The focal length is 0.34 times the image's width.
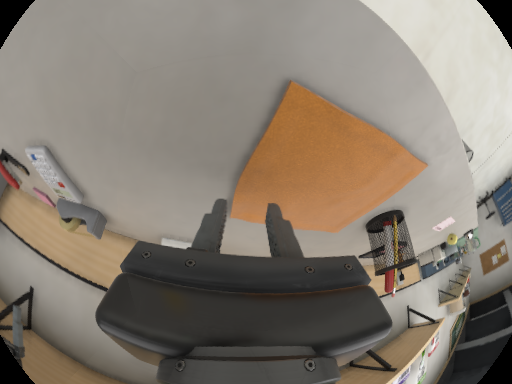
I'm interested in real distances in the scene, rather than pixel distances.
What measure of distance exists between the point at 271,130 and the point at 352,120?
0.212 ft

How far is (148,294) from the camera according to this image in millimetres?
45

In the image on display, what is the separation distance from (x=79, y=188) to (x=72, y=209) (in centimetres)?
10.8

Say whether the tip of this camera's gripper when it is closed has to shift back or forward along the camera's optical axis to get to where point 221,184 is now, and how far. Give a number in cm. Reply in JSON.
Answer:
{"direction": "forward", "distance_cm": 3.4}

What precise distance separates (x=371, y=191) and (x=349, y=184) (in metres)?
0.042

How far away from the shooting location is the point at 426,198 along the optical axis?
207mm

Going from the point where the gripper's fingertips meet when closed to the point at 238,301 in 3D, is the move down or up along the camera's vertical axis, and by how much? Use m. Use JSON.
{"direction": "down", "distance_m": 0.019}

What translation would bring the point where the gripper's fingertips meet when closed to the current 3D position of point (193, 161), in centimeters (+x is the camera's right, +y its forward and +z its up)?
(-5.4, 0.4, 4.8)

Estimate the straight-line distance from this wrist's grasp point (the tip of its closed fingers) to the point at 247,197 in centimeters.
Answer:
4.7

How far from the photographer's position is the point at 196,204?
0.775ft

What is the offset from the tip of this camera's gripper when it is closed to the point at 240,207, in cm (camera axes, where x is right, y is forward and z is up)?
(-1.1, 6.4, -0.3)

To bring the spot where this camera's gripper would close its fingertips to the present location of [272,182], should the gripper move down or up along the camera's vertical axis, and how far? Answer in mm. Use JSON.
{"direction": "up", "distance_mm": 27}

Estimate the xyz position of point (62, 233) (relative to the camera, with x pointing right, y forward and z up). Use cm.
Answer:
(-62.2, 30.7, -13.3)

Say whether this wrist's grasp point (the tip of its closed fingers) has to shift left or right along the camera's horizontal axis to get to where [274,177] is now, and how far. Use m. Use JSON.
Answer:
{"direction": "right", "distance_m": 0.027}

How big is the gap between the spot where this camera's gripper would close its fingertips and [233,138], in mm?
66

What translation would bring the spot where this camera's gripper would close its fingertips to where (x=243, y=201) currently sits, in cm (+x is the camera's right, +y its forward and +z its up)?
(-0.7, 5.2, 0.6)

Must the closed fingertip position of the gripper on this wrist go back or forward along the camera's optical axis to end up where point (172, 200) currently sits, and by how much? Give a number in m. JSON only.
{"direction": "forward", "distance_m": 0.067}

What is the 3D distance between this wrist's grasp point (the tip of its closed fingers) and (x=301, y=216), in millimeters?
114

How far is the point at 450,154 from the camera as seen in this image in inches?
4.87

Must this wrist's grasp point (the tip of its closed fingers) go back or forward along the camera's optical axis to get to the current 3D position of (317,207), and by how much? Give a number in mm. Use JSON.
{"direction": "forward", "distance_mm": 63}
